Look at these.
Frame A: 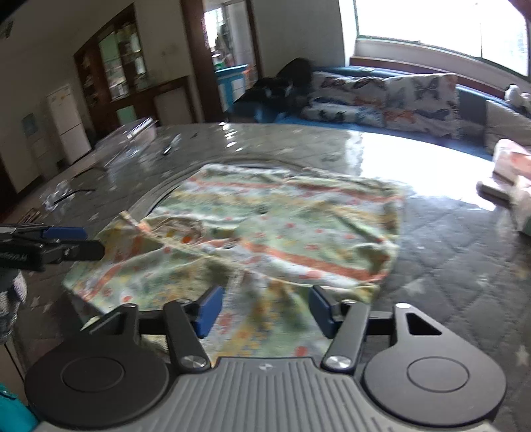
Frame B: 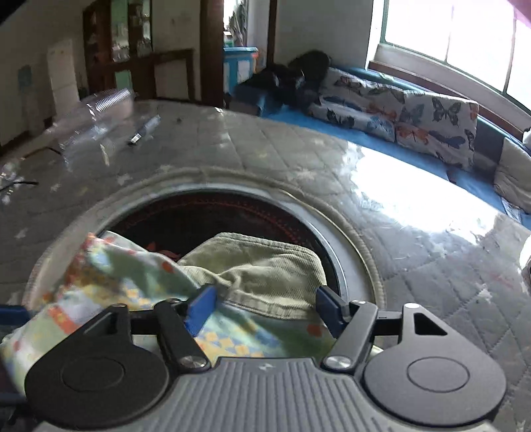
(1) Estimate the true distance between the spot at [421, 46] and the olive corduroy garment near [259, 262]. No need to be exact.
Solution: 276 cm.
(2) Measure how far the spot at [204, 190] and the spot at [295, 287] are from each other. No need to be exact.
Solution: 16 cm.
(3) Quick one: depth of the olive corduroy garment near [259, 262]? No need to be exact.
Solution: 18 cm.
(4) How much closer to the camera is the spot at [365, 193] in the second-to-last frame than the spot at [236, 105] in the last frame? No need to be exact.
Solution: 97 cm.
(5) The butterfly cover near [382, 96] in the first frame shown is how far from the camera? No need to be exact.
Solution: 143 cm.
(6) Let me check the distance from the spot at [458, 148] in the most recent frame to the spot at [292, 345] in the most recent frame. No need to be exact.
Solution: 175 cm.
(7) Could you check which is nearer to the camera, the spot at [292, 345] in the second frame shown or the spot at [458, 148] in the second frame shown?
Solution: The spot at [292, 345] in the second frame shown.
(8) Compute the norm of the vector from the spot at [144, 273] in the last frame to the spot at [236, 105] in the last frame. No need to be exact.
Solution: 134 cm.
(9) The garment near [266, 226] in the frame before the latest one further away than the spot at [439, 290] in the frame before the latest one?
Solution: Yes.
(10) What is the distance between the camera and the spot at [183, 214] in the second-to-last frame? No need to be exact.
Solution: 33 cm.
